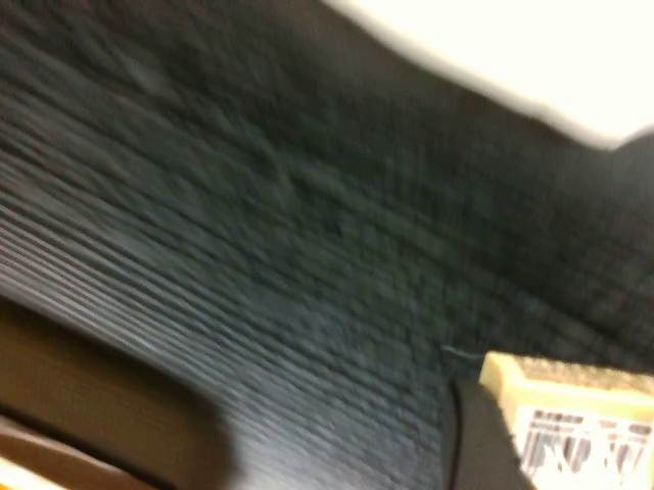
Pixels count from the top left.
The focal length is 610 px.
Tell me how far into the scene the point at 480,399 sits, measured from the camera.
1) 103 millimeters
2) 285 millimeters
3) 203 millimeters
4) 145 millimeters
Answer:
1)
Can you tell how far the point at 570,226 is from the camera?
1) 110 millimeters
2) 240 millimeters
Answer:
2)
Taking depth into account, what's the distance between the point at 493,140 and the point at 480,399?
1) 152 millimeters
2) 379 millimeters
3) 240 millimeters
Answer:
1)
